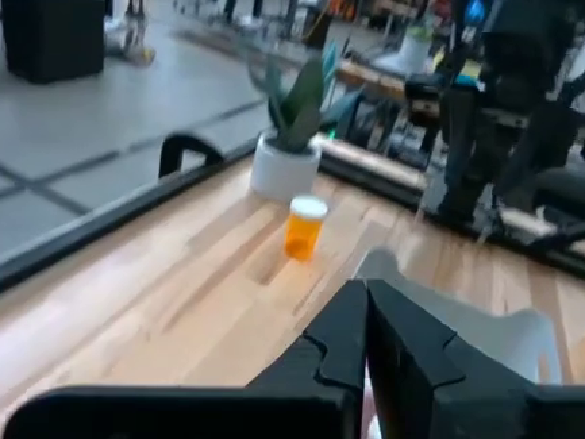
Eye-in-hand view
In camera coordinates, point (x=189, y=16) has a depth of 5.4m.
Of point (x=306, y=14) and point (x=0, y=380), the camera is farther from point (x=306, y=14).
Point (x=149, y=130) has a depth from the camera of 2.9m.
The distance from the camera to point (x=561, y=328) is 0.5m.
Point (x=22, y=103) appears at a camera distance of 2.8m.
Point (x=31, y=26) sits 3.0m from the camera.
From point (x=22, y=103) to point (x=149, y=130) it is 0.8m.
